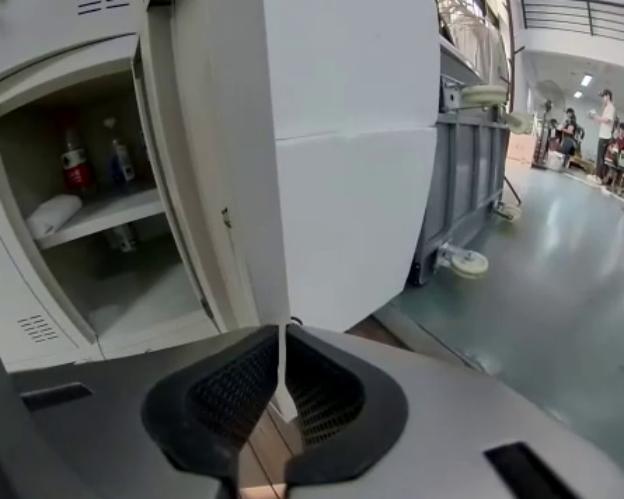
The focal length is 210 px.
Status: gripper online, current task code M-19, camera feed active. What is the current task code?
M-19
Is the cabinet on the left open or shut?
The cabinet on the left is open.
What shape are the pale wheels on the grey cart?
Round, like discs
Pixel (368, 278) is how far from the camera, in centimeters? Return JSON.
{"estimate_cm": 50}
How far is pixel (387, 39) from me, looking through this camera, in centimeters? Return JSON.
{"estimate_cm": 25}
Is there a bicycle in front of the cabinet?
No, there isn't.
